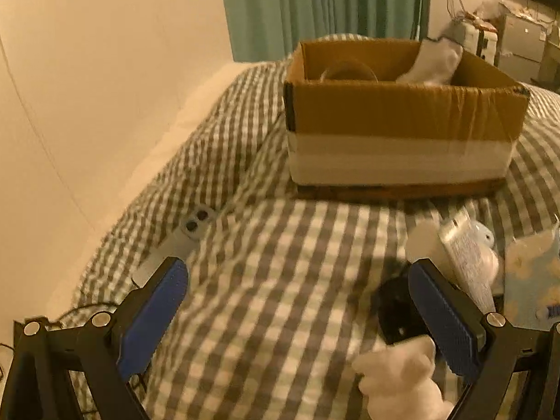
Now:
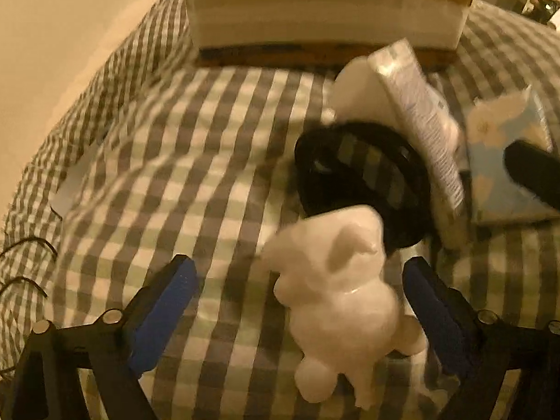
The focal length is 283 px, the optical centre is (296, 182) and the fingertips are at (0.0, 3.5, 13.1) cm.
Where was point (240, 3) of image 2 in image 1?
[336, 153]
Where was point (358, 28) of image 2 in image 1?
[428, 173]
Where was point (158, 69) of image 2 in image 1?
[245, 175]
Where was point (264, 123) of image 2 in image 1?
[353, 259]
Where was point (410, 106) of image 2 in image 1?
[464, 263]
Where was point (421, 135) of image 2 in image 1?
[470, 283]
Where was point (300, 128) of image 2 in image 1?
[380, 264]
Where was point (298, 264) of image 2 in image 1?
[380, 374]
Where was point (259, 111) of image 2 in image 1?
[349, 248]
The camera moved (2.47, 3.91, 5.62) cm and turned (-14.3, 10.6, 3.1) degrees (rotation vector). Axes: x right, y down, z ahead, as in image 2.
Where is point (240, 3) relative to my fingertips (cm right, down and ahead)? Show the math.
Match in image 1: (336, 153)
Lens distortion: too large to triangulate
Estimated depth ≈ 15.6 cm
Right of the camera ≈ -3.7 cm
Down from the camera ≈ -11.8 cm
Offset = (right, down, depth) − fingertips = (-3.7, -11.8, 15.6) − (0.0, 3.5, 13.1) = (-3.7, -15.3, 2.5) cm
Is that point where the fingertips would close? no
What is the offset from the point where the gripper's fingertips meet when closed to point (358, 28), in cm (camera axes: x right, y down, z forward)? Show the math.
Match in image 1: (428, 173)
Lens distortion: too large to triangulate
Estimated depth ≈ 17.7 cm
Right of the camera ≈ 4.4 cm
Down from the camera ≈ -11.1 cm
Offset = (right, down, depth) − fingertips = (4.4, -11.1, 17.7) − (0.0, 3.5, 13.1) = (4.4, -14.6, 4.6) cm
Is that point where the fingertips would close? no
